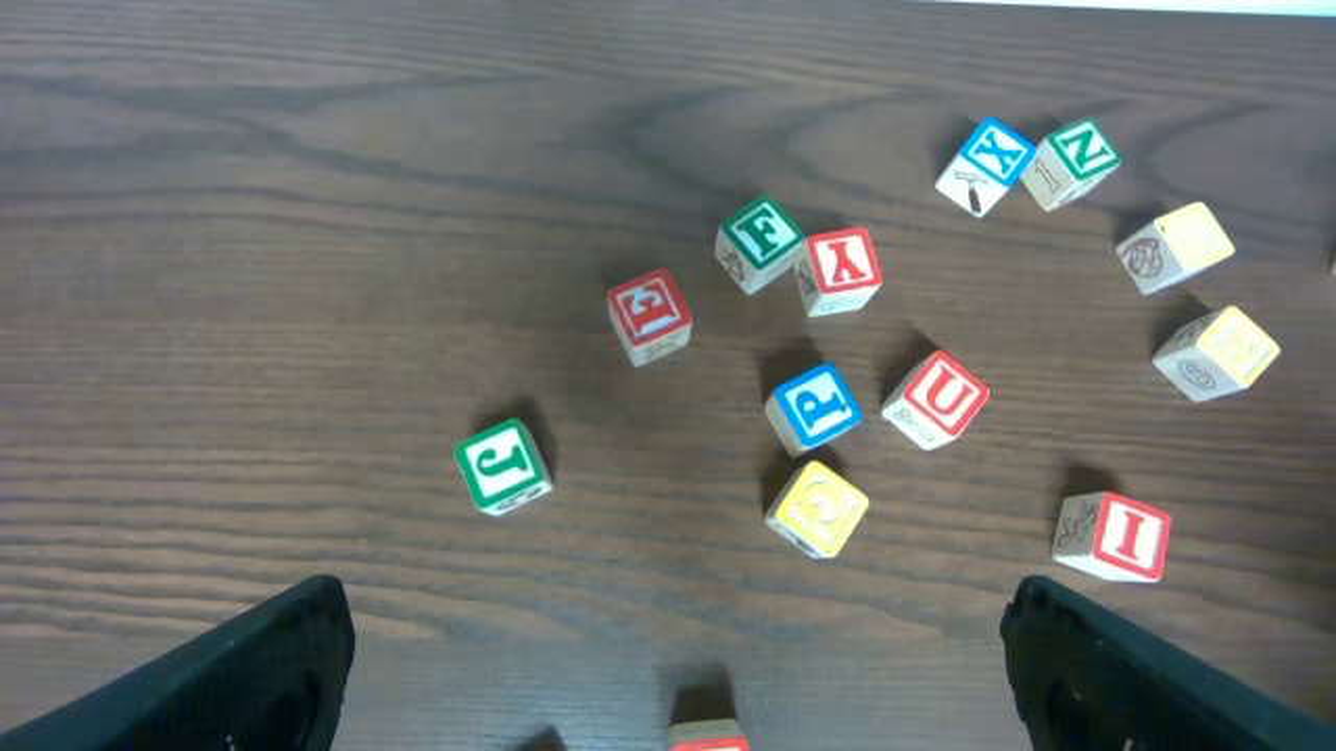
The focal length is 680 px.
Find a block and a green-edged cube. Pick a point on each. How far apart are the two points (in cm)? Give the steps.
Block: pixel (1111, 541), depth: about 28.4 cm
Green-edged cube: pixel (504, 468), depth: about 28.3 cm
Offset in the image plane: about 25.8 cm
Depth offset = 28.4 - 28.3 = 0.1 cm
Straight-line distance = sqrt(offset in the image plane^2 + depth offset^2) = sqrt(25.8^2 + 0.1^2) = 25.8 cm
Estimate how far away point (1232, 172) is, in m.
0.372
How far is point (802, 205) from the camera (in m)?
0.356
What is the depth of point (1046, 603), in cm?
8.6
